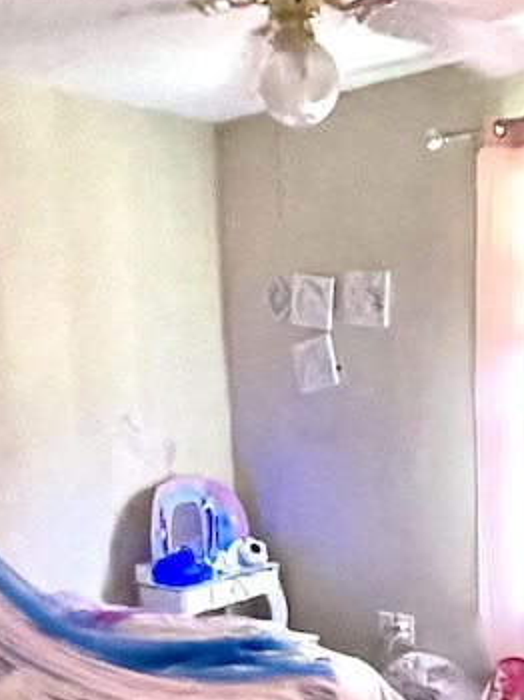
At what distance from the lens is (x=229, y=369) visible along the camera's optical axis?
4.71 meters

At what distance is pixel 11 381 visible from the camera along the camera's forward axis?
389cm

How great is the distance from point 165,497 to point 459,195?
1662 mm

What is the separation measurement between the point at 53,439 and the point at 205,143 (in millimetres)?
1527

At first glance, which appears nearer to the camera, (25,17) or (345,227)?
(25,17)

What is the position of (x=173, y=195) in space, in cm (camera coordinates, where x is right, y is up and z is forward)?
(-37, 63, 457)

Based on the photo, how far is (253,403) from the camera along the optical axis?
4.64 m

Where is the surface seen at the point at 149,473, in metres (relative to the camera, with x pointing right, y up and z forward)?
(-0.48, -0.53, 4.37)

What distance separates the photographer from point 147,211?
4.46m

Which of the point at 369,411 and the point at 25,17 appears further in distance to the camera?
the point at 369,411

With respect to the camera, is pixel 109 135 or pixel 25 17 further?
pixel 109 135

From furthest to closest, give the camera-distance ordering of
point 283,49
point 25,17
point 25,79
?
point 25,79 > point 25,17 > point 283,49

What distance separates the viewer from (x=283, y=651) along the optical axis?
295cm

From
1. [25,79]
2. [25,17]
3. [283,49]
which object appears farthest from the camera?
[25,79]

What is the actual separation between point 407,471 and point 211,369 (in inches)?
41.3

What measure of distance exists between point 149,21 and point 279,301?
1427mm

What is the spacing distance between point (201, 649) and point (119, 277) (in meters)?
1.86

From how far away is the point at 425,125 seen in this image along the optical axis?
161 inches

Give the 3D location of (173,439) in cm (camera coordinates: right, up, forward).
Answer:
(-38, -39, 447)

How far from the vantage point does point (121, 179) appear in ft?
14.3

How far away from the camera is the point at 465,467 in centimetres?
394

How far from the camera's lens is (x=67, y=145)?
13.7 feet

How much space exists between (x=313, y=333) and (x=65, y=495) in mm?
1228
